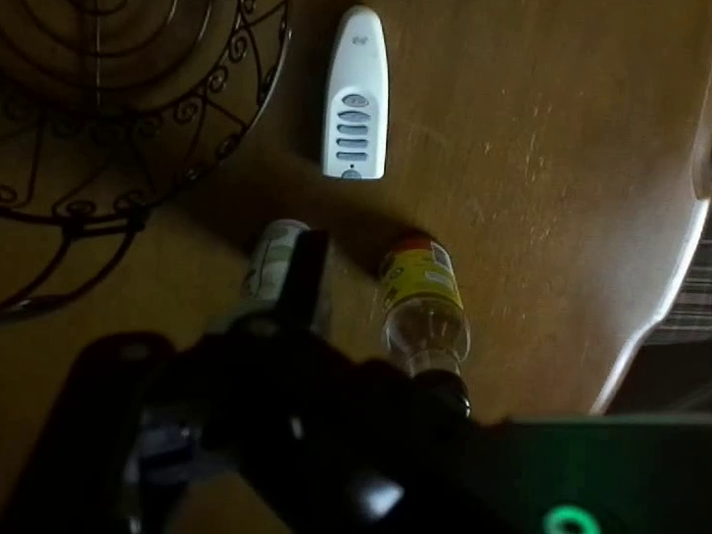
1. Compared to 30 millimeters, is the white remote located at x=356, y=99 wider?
Yes.
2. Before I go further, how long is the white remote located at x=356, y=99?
132 millimeters.
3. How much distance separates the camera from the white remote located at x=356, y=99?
539 millimeters.
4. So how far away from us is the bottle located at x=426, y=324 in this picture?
485 millimeters.
